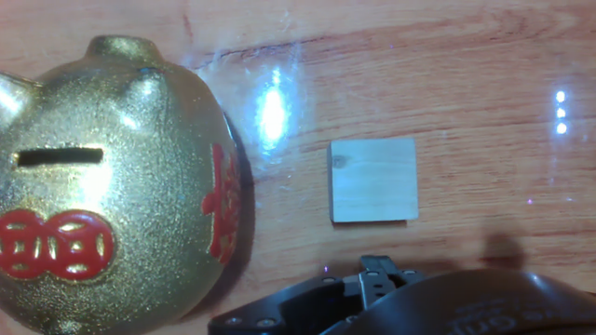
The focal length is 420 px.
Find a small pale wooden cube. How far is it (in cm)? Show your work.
Position in the image: (371, 164)
Endpoints: (329, 182), (417, 178)
Size in pixels = √((417 - 329)² + (182 - 178)²) = 88 px
True size ≈ 5.1 cm
Distance from the camera = focal length · true size / size in pixels = 420 · 5.1 / 88 = 24.3 cm
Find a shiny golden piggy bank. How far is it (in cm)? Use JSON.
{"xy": [121, 182], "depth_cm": 17.8}
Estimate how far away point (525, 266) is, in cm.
29.7
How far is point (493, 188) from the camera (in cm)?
29.8
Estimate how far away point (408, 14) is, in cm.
30.2
